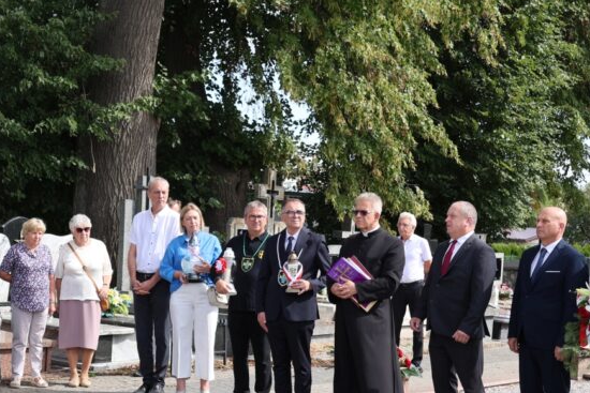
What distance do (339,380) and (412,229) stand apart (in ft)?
16.0

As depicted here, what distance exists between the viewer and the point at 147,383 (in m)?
11.1

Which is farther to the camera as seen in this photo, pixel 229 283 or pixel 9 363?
pixel 9 363

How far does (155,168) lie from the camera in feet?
60.7

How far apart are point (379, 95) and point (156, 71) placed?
13.7 feet

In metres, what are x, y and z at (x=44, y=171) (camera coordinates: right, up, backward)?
(-4.20, 0.42, -18.35)

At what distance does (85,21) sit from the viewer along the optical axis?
58.9 feet

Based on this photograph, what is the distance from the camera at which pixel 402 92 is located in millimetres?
21082

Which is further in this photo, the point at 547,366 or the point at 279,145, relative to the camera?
the point at 279,145

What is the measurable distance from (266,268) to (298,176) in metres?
13.9

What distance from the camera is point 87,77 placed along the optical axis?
18.1 meters

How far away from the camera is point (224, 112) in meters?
21.8

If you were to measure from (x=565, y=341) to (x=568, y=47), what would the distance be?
72.0 feet

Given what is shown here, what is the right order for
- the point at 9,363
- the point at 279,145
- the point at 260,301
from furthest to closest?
the point at 279,145, the point at 9,363, the point at 260,301

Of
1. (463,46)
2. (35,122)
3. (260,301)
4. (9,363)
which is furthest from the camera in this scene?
(463,46)

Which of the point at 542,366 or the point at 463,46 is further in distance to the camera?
the point at 463,46

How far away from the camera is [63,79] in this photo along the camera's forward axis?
1742cm

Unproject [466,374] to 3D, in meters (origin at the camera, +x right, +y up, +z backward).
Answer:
(1.34, -1.41, -8.84)

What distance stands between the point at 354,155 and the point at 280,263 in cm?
1179

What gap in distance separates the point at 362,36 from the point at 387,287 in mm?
10859

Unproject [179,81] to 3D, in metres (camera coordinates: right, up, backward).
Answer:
(-2.04, 2.03, -19.54)

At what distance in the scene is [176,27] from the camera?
21502 millimetres

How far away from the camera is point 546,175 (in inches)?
1199
